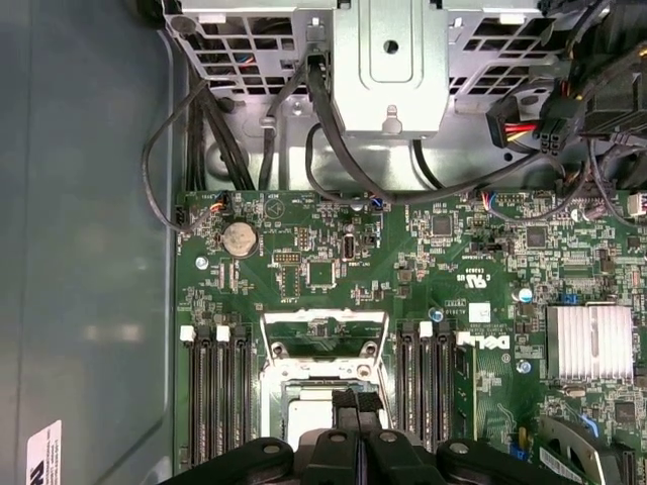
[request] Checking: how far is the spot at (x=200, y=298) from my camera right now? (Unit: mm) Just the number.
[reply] 242
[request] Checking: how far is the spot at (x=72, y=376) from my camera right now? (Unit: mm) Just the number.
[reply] 147
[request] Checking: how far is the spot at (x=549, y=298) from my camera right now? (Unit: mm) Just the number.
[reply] 242
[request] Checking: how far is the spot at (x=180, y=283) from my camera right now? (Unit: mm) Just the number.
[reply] 243
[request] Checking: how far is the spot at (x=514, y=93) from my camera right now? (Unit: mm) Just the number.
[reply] 232
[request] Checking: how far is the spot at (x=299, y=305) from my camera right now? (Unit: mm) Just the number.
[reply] 242
